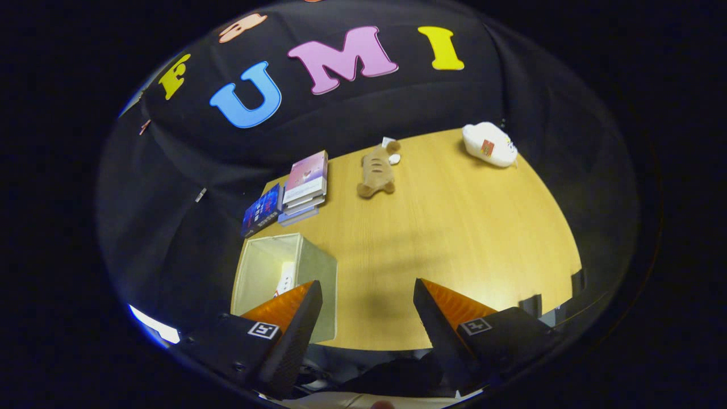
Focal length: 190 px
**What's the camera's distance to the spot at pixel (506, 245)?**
26.5cm.

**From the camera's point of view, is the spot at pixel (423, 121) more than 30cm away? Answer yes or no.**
Yes.

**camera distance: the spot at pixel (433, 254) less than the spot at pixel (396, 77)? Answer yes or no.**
Yes.

